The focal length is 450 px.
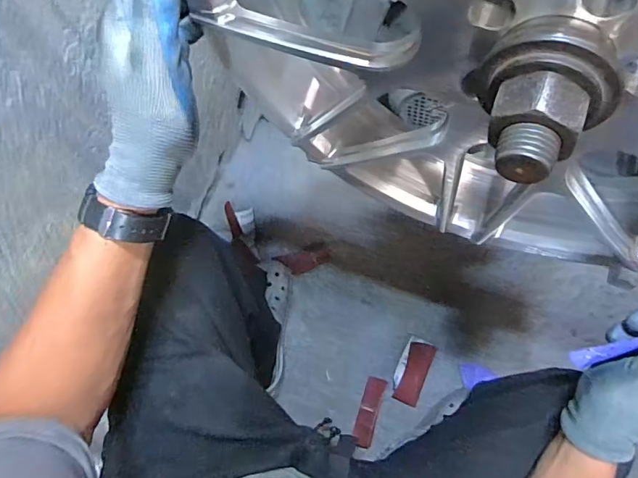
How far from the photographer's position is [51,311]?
1.111 ft

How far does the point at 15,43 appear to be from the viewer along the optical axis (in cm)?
51.3

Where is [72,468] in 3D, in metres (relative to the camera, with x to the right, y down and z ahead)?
(-0.167, 0.156, 0.320)

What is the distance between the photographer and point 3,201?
21.90 inches

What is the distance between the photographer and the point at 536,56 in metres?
0.267

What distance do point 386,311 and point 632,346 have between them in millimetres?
579

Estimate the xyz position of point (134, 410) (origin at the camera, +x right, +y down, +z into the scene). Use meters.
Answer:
(-0.185, 0.173, 0.471)

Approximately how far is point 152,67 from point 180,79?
18 mm

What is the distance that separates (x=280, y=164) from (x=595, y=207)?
71.6 cm

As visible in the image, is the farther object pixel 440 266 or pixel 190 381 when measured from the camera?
pixel 440 266

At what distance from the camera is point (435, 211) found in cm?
52.5

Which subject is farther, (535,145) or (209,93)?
(209,93)

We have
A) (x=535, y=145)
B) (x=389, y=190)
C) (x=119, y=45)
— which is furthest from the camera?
(x=389, y=190)

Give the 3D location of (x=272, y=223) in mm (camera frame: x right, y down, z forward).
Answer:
(-97, -34, 982)

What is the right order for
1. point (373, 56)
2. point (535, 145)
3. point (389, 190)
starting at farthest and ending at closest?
point (389, 190), point (373, 56), point (535, 145)

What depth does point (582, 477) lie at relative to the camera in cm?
36.2

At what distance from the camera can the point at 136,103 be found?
29.5 cm

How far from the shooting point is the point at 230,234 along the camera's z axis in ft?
3.192

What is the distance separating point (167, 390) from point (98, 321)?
0.472 ft

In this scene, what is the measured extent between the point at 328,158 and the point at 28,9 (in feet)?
1.184

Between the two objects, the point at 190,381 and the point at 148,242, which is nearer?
the point at 148,242

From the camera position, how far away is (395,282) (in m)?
1.003

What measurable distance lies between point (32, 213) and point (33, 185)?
36mm
